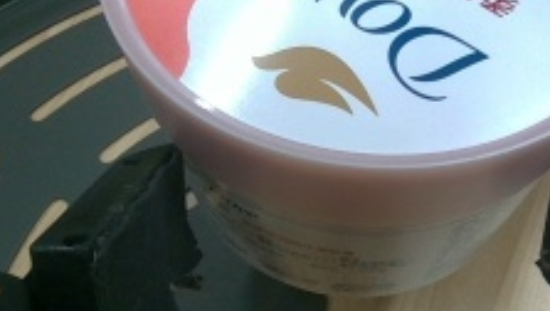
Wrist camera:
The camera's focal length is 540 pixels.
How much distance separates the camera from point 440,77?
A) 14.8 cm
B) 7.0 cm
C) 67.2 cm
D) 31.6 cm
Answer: B
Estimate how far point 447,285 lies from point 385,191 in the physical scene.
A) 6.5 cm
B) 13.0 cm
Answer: B
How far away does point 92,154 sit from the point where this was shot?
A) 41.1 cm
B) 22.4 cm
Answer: B
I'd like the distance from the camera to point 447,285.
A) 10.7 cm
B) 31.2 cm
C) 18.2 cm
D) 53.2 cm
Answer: C
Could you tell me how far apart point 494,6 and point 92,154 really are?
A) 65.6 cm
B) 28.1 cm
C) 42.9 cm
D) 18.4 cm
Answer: D
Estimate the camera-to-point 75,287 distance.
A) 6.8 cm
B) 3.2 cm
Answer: A
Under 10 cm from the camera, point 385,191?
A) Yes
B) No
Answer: A
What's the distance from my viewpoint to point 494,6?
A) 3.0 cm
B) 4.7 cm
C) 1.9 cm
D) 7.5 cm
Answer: D
